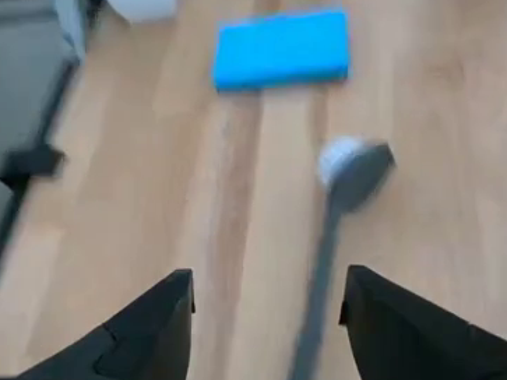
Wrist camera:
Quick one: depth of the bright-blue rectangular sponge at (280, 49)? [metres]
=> 0.348 m.
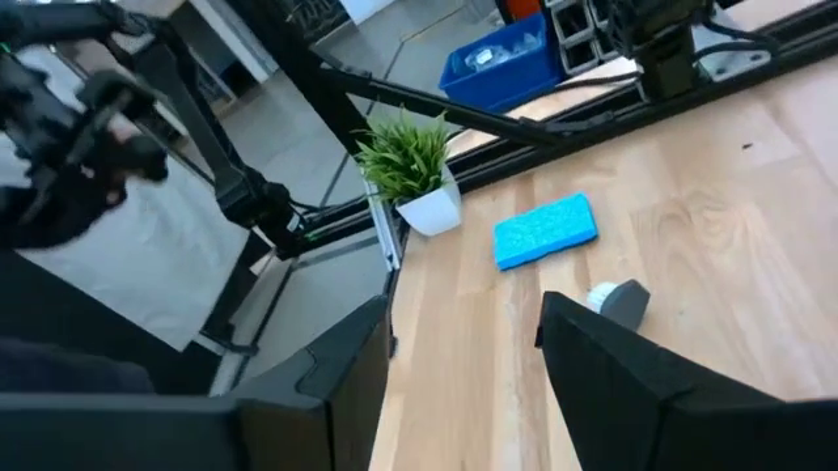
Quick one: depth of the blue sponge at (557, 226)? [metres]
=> 0.430 m.
